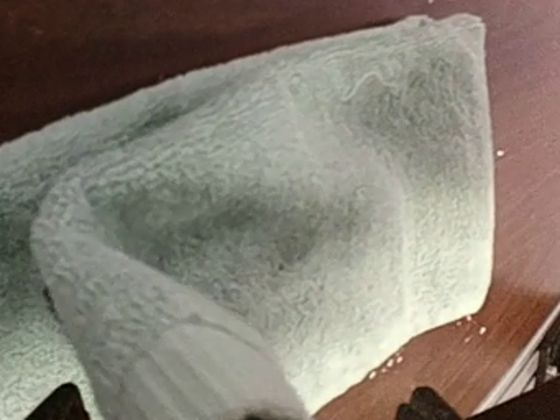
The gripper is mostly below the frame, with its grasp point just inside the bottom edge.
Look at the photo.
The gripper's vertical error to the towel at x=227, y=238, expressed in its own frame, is 0.2 centimetres up.
